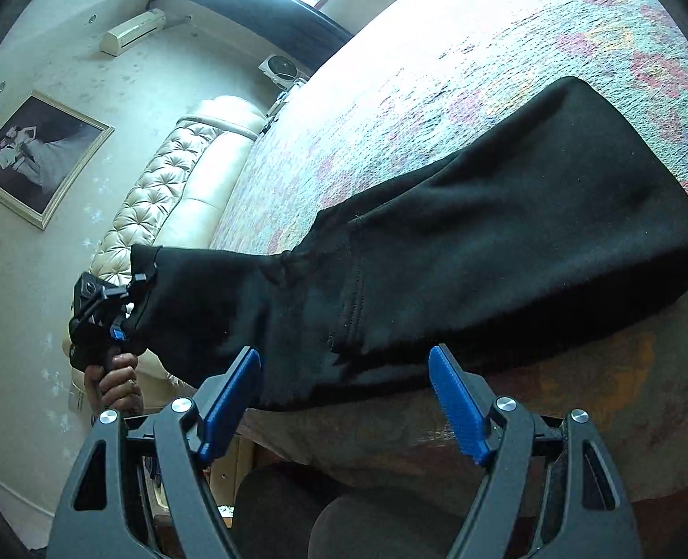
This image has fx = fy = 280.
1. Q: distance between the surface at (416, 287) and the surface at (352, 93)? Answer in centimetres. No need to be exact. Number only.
60
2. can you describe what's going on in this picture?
a piece of black fabric, probably clothing, is laid out on a bed with a colorful floral bedspread. a hand on the left holds a black gripper at one end of the fabric, and another gripper's blue-tipped jaws are in the foreground. behind them are a cream tufted headboard and a framed picture on a pale wall.
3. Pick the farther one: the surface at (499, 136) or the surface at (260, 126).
surface at (260, 126)
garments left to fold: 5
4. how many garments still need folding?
5 garments
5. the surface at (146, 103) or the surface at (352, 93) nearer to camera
surface at (352, 93)
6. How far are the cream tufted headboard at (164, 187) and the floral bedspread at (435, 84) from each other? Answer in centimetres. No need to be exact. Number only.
149
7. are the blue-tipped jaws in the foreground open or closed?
they're open
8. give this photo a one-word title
bedroom
